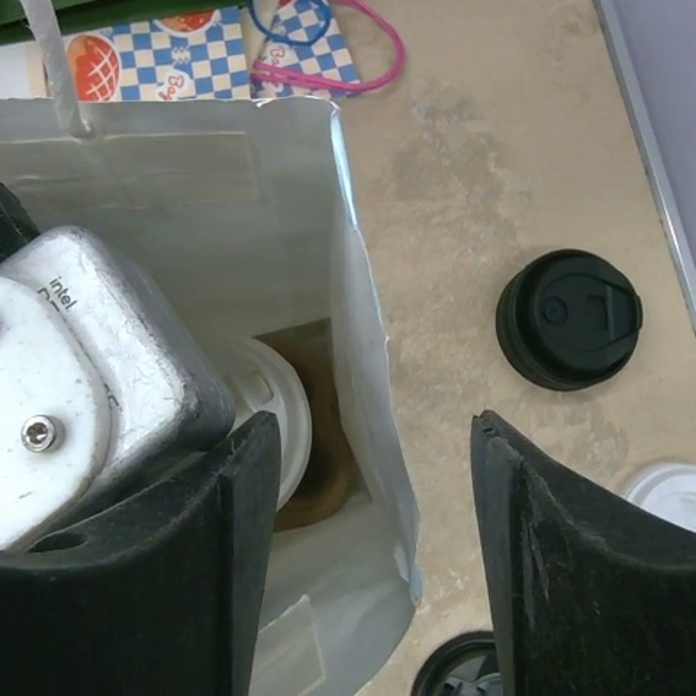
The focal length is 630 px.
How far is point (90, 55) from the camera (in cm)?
40.4
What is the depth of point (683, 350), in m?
0.432
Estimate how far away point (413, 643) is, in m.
0.381
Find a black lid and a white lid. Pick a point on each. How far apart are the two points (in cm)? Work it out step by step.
Black lid: at (569, 319), depth ≈ 38.6 cm
White lid: at (695, 505), depth ≈ 39.0 cm
Gap across the image ≈ 14.1 cm
Depth gap = 39.0 - 38.6 = 0.4 cm
Total distance = √(gap across the image² + depth gap²) = √(14.1² + 0.4²) = 14.1 cm
